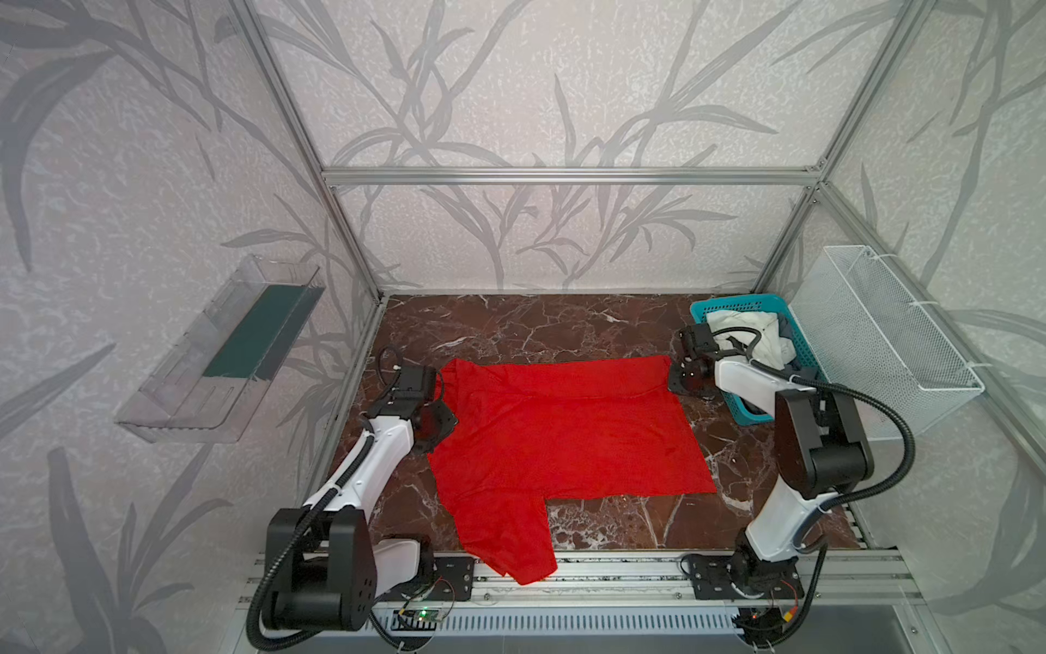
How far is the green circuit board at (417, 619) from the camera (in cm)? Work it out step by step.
Physical size: about 9.0 cm
Endpoints: (392, 619), (442, 619)
Size in the image = 442 - 392 = 50 px
Focal length: about 400 px
Distance = focal length * physical size / size in the image = 400 * 9.0 / 50 = 72.0 cm
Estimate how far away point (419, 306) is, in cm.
121.6
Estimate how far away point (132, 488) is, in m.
0.55
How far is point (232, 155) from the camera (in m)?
0.73
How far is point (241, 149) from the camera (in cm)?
74.9
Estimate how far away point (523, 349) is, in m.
1.11
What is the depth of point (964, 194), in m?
0.67
